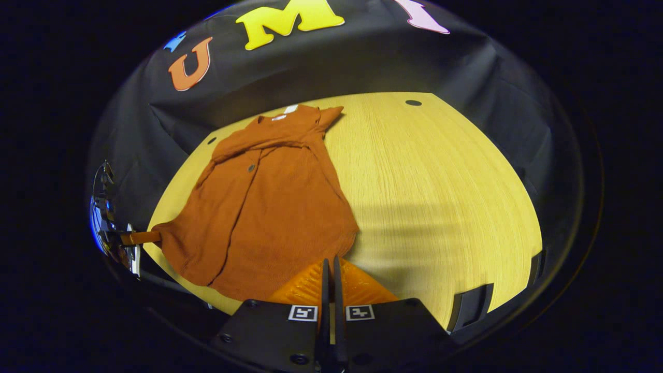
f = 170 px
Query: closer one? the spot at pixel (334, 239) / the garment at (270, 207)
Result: the spot at pixel (334, 239)
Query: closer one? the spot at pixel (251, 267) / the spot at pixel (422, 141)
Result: the spot at pixel (251, 267)
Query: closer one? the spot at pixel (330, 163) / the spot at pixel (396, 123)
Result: the spot at pixel (330, 163)
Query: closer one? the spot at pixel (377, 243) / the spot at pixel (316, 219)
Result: the spot at pixel (377, 243)
